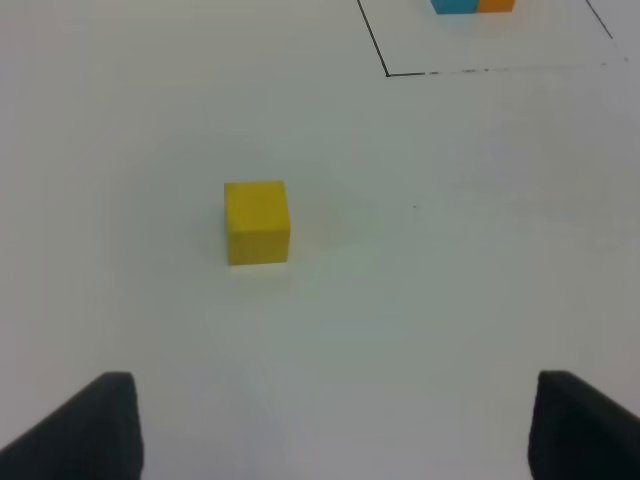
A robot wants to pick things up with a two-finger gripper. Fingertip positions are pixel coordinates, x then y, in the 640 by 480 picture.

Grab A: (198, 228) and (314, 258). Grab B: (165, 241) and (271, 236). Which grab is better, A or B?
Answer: A

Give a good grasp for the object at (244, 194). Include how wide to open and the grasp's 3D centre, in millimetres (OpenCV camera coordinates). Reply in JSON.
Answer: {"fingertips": [[211, 234], [303, 227]], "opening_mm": 61, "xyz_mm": [-41, -4, 404]}

